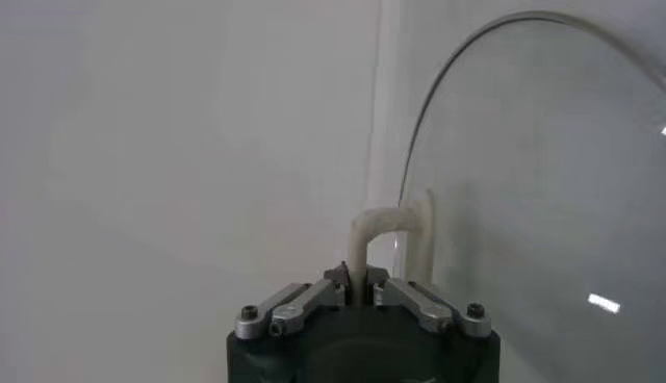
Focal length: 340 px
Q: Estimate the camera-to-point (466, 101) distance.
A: 0.228 meters.
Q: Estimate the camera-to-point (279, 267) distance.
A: 0.545 meters.
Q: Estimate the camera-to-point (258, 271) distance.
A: 0.541 meters.
